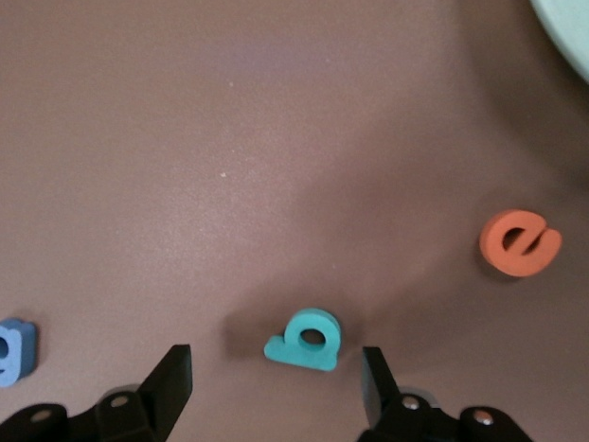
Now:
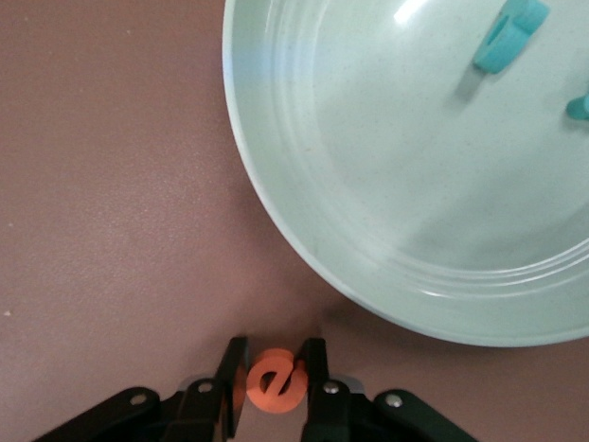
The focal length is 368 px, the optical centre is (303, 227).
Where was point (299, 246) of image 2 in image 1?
[584, 57]
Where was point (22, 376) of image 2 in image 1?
[233, 240]
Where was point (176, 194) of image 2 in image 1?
[401, 44]
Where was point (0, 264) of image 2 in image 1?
[218, 126]
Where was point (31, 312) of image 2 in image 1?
[245, 175]
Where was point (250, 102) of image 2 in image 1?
out of view
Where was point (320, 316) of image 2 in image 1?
[555, 175]
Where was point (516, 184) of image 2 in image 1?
out of view
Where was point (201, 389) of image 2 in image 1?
on the gripper
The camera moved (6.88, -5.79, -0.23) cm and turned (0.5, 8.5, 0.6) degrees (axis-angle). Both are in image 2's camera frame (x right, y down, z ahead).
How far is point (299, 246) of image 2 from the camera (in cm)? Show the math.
Same point in image 1: (584, 57)
Lens distortion: small
Without the rotation = (584, 57) rotated by (-0.5, -8.5, -0.6) degrees = (503, 74)
Disparity in x = 503 - 299 = 204 px
Pixels from centre = 503 - 303 = 200 px
Depth = (focal length * move right - pixels from centre * move ahead) / disparity = (368 * 6.88 - 200 * (-0.23)) / 204 = (2531.84 - (-46)) / 204 = 2577.84 / 204 = 12.6 cm
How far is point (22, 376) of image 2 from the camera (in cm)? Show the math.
Same point in image 1: (233, 240)
Lens distortion: small
Without the rotation = (233, 240) rotated by (-0.5, -8.5, -0.6) degrees = (174, 245)
Disparity in x = 174 - 22 = 152 px
Pixels from centre = 174 - 303 = -129 px
Depth = (focal length * move right - pixels from centre * move ahead) / disparity = (368 * 6.88 - (-129) * (-0.23)) / 152 = (2531.84 - 29.67) / 152 = 2502.17 / 152 = 16.5 cm
